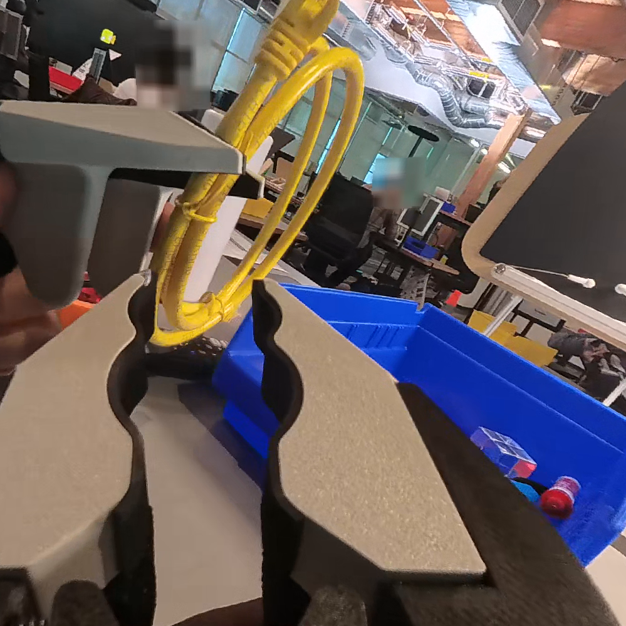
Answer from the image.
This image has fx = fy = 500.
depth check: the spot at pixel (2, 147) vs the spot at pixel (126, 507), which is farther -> the spot at pixel (2, 147)
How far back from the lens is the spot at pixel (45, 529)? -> approx. 0.061 meters
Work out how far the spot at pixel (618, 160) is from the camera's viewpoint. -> approx. 0.684 meters
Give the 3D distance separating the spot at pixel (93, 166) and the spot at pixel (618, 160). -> approx. 0.699 meters
